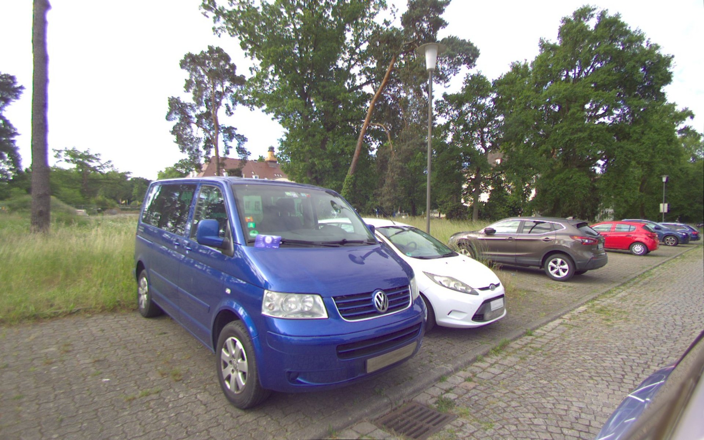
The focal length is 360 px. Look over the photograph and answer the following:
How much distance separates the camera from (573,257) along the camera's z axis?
30.0ft

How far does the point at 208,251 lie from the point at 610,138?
49.4 m

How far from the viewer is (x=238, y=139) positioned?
46.4 metres

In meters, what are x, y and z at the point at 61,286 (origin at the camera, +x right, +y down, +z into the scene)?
(-4.65, 1.12, 5.92)

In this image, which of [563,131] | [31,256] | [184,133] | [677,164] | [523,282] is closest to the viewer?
[31,256]

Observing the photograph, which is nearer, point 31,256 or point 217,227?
point 217,227

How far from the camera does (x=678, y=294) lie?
7.58 metres

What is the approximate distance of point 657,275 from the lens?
10.6m

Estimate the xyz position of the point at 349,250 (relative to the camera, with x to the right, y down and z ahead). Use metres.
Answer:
(0.03, 0.31, 3.38)

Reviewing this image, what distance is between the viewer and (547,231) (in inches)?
378

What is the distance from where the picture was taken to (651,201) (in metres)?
65.4

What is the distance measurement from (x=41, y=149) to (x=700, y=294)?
18.2 m

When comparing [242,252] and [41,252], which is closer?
[242,252]

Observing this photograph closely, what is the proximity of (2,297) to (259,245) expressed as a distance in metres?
4.64

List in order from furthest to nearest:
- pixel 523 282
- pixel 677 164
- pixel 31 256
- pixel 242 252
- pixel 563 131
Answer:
pixel 677 164, pixel 563 131, pixel 523 282, pixel 31 256, pixel 242 252

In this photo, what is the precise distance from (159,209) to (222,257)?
2282 millimetres

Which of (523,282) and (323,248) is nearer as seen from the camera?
(323,248)

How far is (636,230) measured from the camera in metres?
16.5

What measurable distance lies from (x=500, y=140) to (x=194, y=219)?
141ft

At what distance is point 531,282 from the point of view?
30.9 ft

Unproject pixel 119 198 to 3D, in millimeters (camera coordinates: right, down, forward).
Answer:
(-8362, -623, 13361)

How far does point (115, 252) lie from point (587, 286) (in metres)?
10.2

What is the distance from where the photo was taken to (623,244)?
16.8 meters
